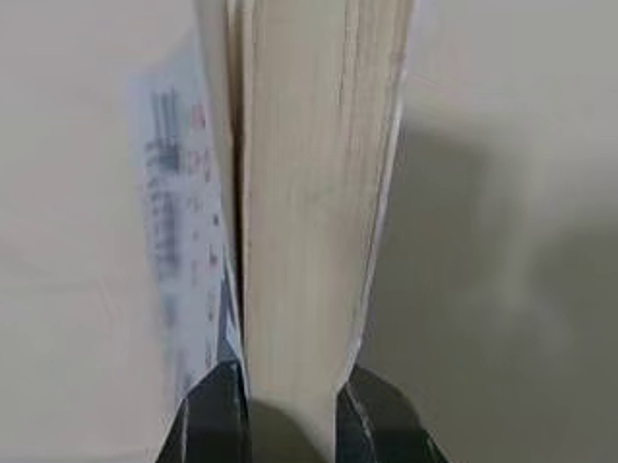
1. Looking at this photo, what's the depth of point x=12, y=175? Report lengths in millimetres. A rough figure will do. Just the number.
315
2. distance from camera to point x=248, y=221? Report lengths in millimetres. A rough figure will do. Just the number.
100
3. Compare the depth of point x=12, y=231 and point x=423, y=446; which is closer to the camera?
point x=423, y=446
